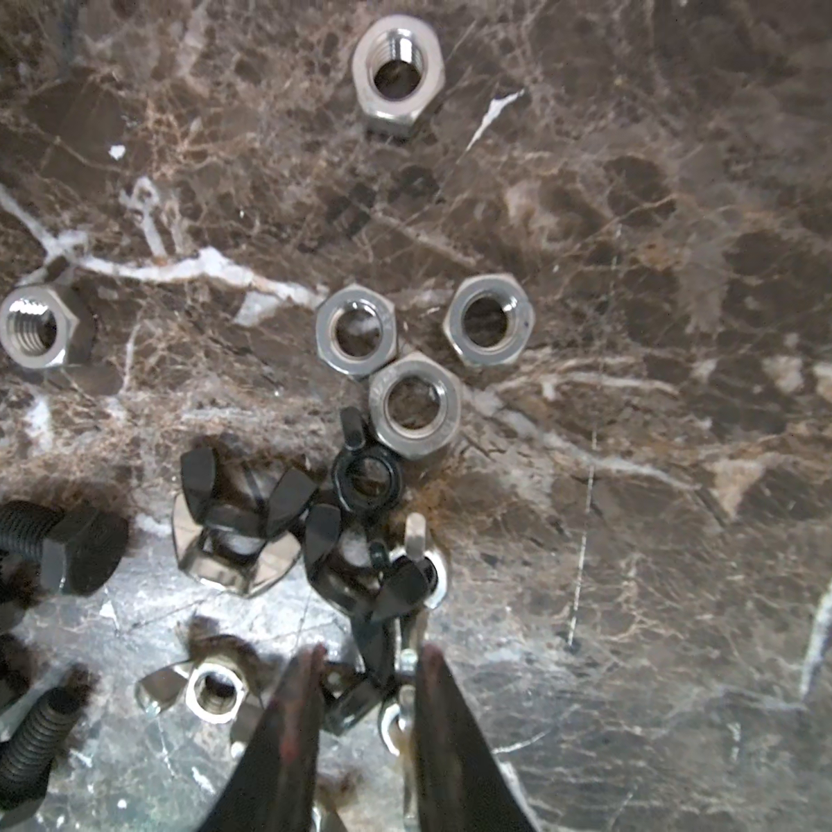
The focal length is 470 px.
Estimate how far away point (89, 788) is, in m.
0.156
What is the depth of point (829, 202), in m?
0.115
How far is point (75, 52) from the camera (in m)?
0.127
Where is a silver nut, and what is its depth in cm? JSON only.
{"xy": [396, 56], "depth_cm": 11.6}
